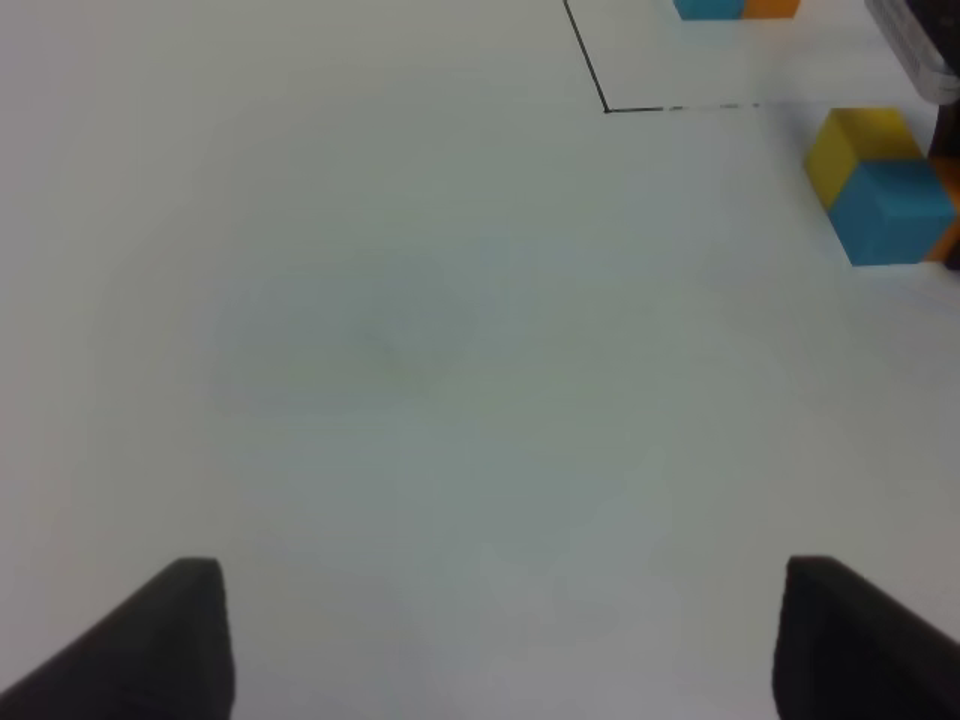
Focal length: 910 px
### Estimate how far from the lens the blue cube at x=891, y=210 is.
45.3 cm

### How far sideways must you move the gripper to be aligned with the yellow block at x=855, y=135?
19.2 cm right

### Robot self-check: advance 20 cm in gripper direction; still short of the yellow block at x=855, y=135?
yes

